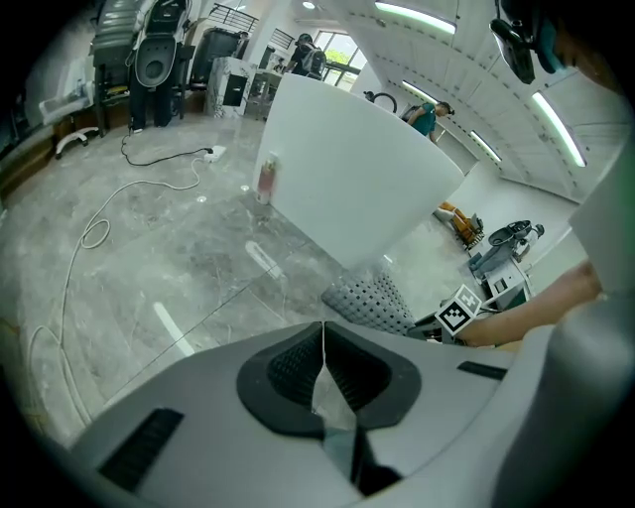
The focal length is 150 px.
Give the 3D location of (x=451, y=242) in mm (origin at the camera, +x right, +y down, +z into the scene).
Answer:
(2710, -190, 2504)

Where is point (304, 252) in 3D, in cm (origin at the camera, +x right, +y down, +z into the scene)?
(-6.9, 0.3, 64.5)

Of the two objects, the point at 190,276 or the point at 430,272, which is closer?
the point at 190,276

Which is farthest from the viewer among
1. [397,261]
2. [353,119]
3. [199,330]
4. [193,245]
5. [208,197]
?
[397,261]

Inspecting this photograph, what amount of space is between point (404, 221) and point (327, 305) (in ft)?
1.304

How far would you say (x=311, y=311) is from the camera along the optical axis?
1.657 feet

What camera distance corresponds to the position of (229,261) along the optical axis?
1.561 feet

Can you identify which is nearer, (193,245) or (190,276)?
(190,276)

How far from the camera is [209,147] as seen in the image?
0.836 meters

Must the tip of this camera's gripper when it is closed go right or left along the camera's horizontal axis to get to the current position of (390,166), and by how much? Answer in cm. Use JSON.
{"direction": "right", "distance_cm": 20.5}

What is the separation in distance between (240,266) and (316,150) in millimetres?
493

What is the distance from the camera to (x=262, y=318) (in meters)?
0.420

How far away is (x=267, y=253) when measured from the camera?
0.563 metres

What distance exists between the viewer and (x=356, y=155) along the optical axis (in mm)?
427

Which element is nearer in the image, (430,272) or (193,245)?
(193,245)

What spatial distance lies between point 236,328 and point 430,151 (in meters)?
0.745

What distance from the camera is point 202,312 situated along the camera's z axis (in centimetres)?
35.1

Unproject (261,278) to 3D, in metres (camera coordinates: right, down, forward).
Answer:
(-0.203, 0.092, 0.495)

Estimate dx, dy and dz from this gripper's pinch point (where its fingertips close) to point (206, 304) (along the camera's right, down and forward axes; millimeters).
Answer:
(-342, 101, 259)

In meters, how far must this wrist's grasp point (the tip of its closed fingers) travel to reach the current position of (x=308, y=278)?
0.473

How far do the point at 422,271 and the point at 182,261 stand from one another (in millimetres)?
1446

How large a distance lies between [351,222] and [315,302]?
329 millimetres

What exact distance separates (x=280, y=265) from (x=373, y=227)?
37.6 cm

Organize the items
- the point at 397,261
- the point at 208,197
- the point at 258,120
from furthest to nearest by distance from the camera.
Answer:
the point at 258,120 > the point at 397,261 > the point at 208,197

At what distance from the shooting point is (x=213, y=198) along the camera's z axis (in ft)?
1.946

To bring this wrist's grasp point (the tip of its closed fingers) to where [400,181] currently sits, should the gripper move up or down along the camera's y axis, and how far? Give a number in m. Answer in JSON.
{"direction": "up", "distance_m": 0.270}

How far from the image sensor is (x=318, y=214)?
62.2cm
